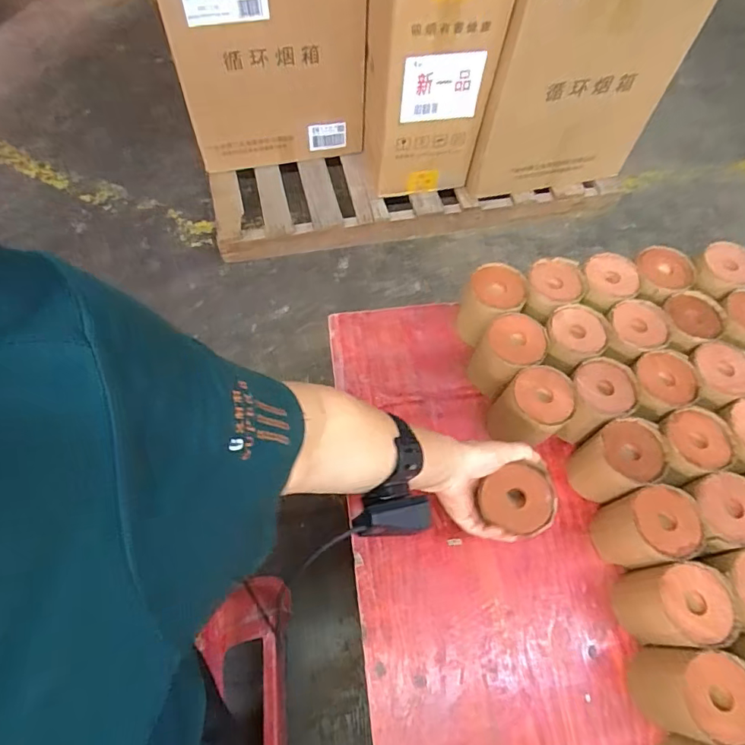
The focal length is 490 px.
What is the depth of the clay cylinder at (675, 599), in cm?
57.3
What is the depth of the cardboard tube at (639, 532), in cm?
60.8
